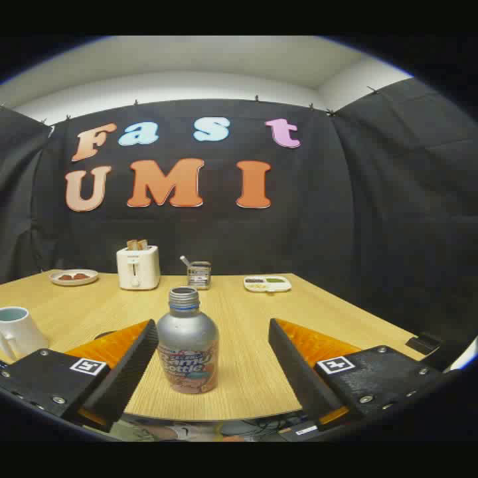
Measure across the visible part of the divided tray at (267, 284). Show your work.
Physical span ≈ 15.3 cm
Opposite edges: (243, 284), (291, 284)
Apparent span = 291 − 243 = 48 px
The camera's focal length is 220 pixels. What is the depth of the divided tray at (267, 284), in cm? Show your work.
Depth = focal length × physical span / apparent span = 220 × 15.3 / 48 = 70.1 cm
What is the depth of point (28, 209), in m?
0.694
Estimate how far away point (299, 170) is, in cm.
82.3
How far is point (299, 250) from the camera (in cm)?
87.1
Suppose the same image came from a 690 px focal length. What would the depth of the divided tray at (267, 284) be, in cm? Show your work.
Depth = focal length × physical span / apparent span = 690 × 15.3 / 48 = 219.9 cm
